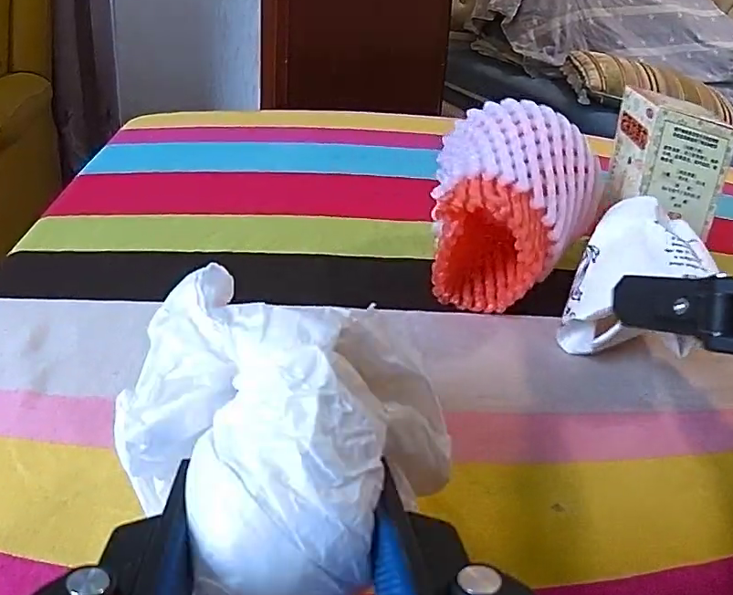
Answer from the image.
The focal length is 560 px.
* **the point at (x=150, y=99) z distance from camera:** 138.4 centimeters
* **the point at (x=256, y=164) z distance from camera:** 38.1 centimeters
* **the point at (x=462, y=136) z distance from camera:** 24.5 centimeters
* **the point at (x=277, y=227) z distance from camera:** 30.2 centimeters
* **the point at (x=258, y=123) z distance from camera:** 47.0 centimeters
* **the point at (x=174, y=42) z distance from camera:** 130.9 centimeters
